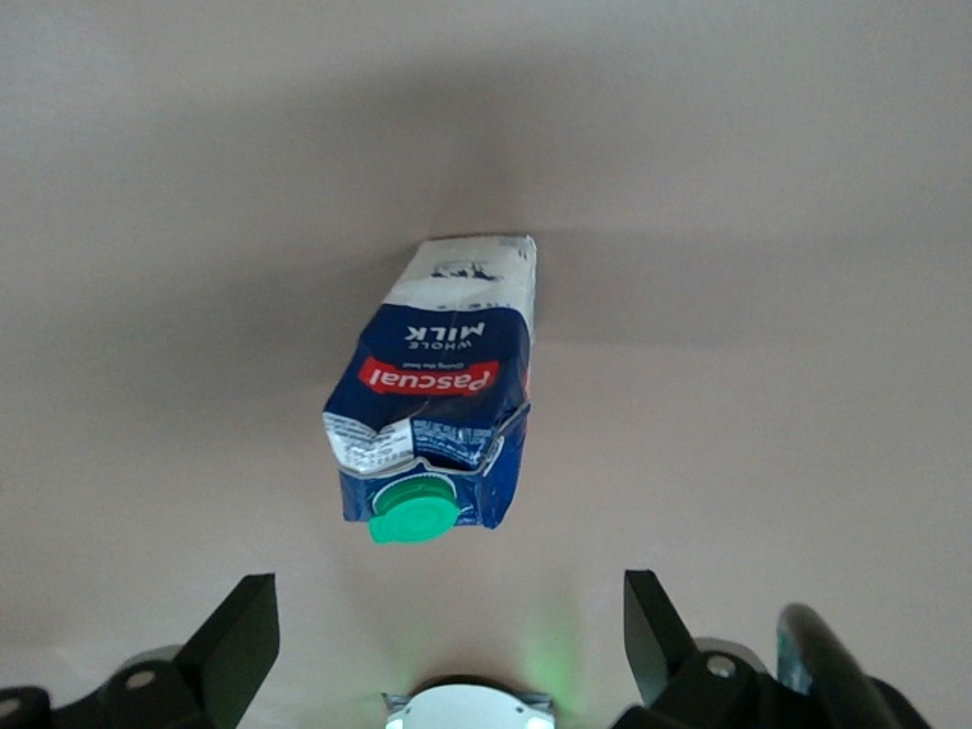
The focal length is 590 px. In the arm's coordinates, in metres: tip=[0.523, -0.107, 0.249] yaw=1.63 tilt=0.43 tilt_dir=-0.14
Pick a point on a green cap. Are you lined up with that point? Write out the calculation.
Green cap: at (416, 509)
Going straight down, the gripper lands at: (471, 459)
Offset right in the image ~ -0.020 m
Offset up in the image ~ -0.024 m
Image right, in the arm's axes = (cos(yaw), sin(yaw)) = (cos(1.63), sin(1.63)) = (-0.059, 0.998)
Image up, in the arm's axes = (-sin(yaw), cos(yaw)) = (-0.998, -0.059)
Move = offset right * image right + offset up * image up = -0.020 * (-0.059, 0.998) + (-0.024) * (-0.998, -0.059) = (0.025, -0.019) m
New position = tip + move = (0.523, -0.107) + (0.025, -0.019) = (0.548, -0.126) m
Distance to move = sqrt(0.025**2 + (-0.019)**2) = 0.031 m
Lined up (within 0.02 m)? 0.031 >= 0.02, so no
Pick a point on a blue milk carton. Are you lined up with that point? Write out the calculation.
Blue milk carton: at (427, 409)
Going straight down, the gripper lands at: (471, 459)
Offset right in the image ~ -0.016 m
Offset up in the image ~ 0.012 m
Image right, in the arm's axes = (cos(yaw), sin(yaw)) = (cos(1.63), sin(1.63)) = (-0.059, 0.998)
Image up, in the arm's axes = (-sin(yaw), cos(yaw)) = (-0.998, -0.059)
Move = offset right * image right + offset up * image up = -0.016 * (-0.059, 0.998) + 0.012 * (-0.998, -0.059) = (-0.011, -0.017) m
New position = tip + move = (0.523, -0.107) + (-0.011, -0.017) = (0.512, -0.124) m
Distance to move = sqrt((-0.011)**2 + (-0.017)**2) = 0.02025 m
Lined up (within 0.02 m)? 0.02025 >= 0.02, so no
